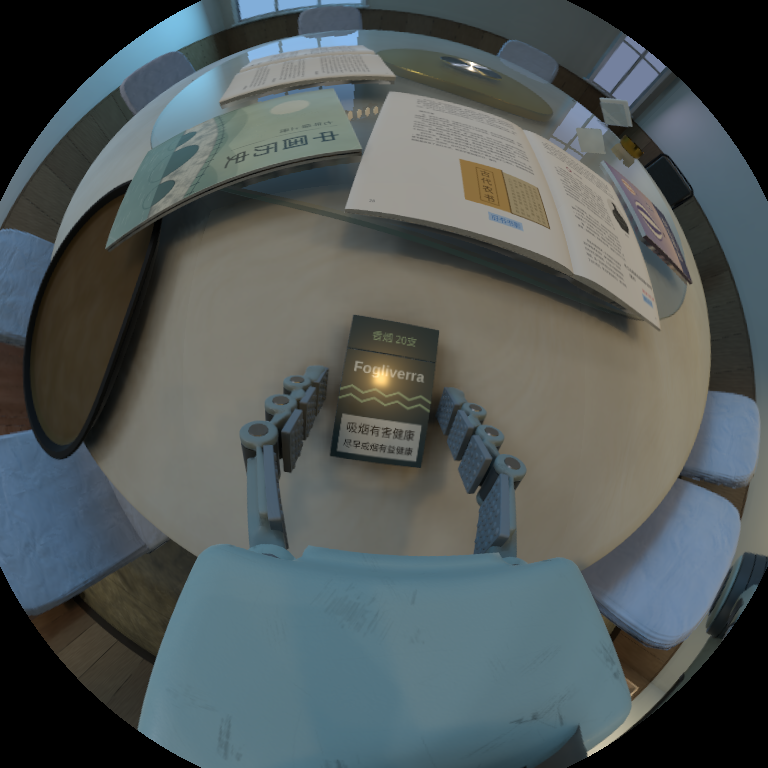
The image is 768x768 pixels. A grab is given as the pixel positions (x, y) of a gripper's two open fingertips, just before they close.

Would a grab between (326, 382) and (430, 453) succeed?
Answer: Yes

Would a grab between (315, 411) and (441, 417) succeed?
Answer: Yes

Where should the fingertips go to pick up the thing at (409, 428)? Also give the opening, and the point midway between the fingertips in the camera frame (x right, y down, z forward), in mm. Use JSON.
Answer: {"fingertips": [[325, 383], [439, 401]], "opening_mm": 78, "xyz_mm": [0, 6, 170]}

